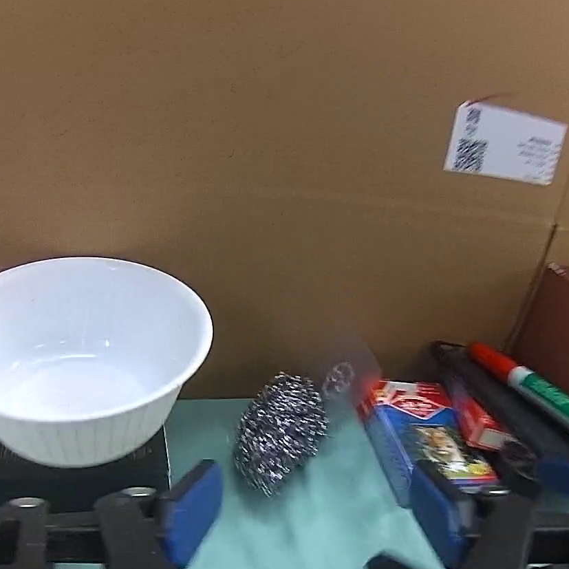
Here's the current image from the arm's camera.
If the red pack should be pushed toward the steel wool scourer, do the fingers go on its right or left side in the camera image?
Right
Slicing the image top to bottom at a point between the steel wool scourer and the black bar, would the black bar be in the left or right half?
Right
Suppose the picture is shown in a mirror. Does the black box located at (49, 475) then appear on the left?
No
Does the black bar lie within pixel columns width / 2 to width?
Yes
